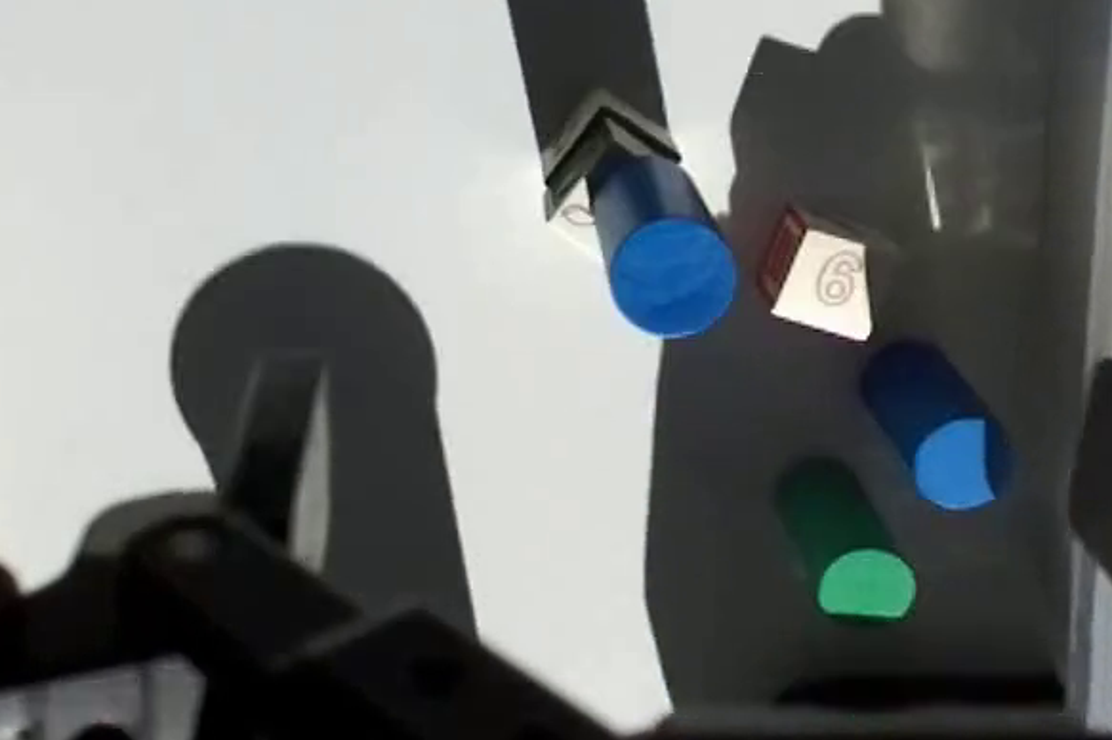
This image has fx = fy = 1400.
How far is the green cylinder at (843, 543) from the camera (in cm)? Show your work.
Actual span ~ 2.8 cm
Opposite edges: (802, 569), (880, 521)
Span in pixels = sqrt((880 - 802)**2 + (569 - 521)**2) = 92 px
Depth = focal length * actual span / span in pixels = 1400 * 2.8 / 92 = 42.6 cm
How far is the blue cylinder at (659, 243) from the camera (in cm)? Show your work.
Actual span ~ 2.7 cm
Opposite edges: (607, 269), (713, 217)
Span in pixels = sqrt((713 - 607)**2 + (269 - 217)**2) = 118 px
Depth = focal length * actual span / span in pixels = 1400 * 2.7 / 118 = 32.0 cm
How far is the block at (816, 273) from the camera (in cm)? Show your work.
Actual span ~ 3.2 cm
Opposite edges: (765, 253), (868, 294)
Span in pixels = sqrt((868 - 765)**2 + (294 - 253)**2) = 111 px
Depth = focal length * actual span / span in pixels = 1400 * 3.2 / 111 = 40.4 cm
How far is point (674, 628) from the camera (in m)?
0.491
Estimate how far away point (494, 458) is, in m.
0.471
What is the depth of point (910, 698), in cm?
49.6
